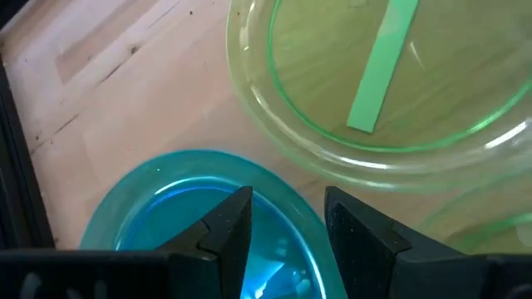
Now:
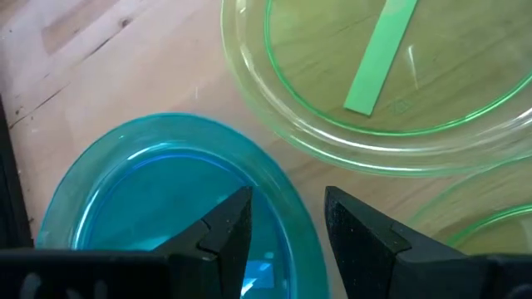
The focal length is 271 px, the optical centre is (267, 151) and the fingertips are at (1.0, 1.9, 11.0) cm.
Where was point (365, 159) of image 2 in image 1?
[368, 176]
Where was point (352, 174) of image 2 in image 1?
[357, 191]
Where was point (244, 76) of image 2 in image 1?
[250, 100]
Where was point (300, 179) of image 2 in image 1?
[310, 194]
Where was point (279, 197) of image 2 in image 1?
[293, 211]
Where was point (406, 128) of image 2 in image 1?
[408, 143]
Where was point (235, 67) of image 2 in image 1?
[241, 91]
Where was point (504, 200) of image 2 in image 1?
[506, 210]
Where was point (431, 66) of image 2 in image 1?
[428, 82]
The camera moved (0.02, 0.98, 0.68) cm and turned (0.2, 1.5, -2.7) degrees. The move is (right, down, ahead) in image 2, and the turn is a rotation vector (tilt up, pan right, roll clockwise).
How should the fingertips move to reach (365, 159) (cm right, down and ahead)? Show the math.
In image 1: (368, 176)
Lens distortion: small
Corrected for the turn = (368, 176) rotated by (-0.2, -1.5, 2.7) degrees = (359, 181)
Disparity in y = 181 - 159 = 22 px
Pixels from centre = 181 - 151 = 30 px
Depth = (focal length * move down - pixels from centre * move ahead) / disparity = (271 * 0.98 - 30 * 0.68) / 22 = (265.58 - 20.4) / 22 = 245.18 / 22 = 11.1 cm
Right of the camera = (x - centre x) * depth / focal length = (365 - 267) * 11.1 / 271 = 4.0 cm
Down from the camera = (y - centre y) * depth / focal length = (159 - 151) * 11.1 / 271 = 0.3 cm
Offset = (right, down, depth) - fingertips = (4.0, 0.3, 11.1) - (1.0, 1.9, 11.0) = (3.0, -1.6, 0.1) cm
Between the fingers? maybe
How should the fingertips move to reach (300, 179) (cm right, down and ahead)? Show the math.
In image 1: (310, 194)
Lens distortion: small
Corrected for the turn = (310, 194) rotated by (-0.2, -1.5, 2.7) degrees = (301, 197)
Disparity in y = 197 - 179 = 18 px
Pixels from centre = 197 - 151 = 46 px
Depth = (focal length * move down - pixels from centre * move ahead) / disparity = (271 * 0.98 - 46 * 0.68) / 18 = (265.58 - 31.28) / 18 = 234.3 / 18 = 13.0 cm
Right of the camera = (x - centre x) * depth / focal length = (300 - 267) * 13.0 / 271 = 1.6 cm
Down from the camera = (y - centre y) * depth / focal length = (179 - 151) * 13.0 / 271 = 1.3 cm
Offset = (right, down, depth) - fingertips = (1.6, 1.3, 13.0) - (1.0, 1.9, 11.0) = (0.6, -0.6, 2.0) cm
Between the fingers? no
